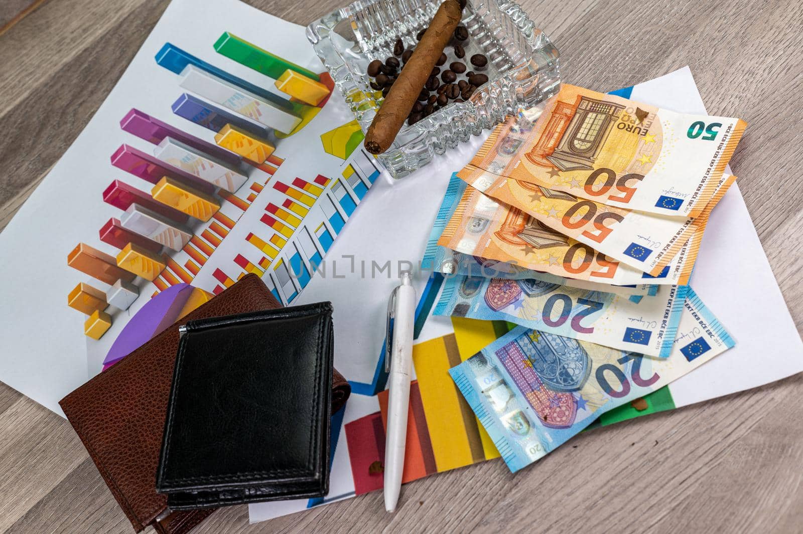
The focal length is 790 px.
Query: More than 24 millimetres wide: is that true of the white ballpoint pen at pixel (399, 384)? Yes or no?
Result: no
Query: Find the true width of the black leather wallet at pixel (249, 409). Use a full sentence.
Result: Measured across, the black leather wallet at pixel (249, 409) comes to 84 millimetres.
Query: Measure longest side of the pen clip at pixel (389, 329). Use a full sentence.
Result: At its longest, the pen clip at pixel (389, 329) measures roughly 49 millimetres.
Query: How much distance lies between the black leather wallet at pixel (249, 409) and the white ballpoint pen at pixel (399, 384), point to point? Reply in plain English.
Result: Straight-line distance, the black leather wallet at pixel (249, 409) to the white ballpoint pen at pixel (399, 384): 86 millimetres.
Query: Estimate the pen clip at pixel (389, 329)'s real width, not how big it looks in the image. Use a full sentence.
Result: For the pen clip at pixel (389, 329), the width is 4 millimetres.
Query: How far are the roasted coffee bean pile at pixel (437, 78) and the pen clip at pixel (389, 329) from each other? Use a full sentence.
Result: As the crow flies, the roasted coffee bean pile at pixel (437, 78) to the pen clip at pixel (389, 329) is 160 millimetres.
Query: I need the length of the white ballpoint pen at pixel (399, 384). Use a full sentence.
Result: A ruler laid along the white ballpoint pen at pixel (399, 384) would read about 130 millimetres.
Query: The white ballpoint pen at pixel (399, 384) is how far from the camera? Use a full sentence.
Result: Along the camera's viewing axis, the white ballpoint pen at pixel (399, 384) is 432 millimetres out.
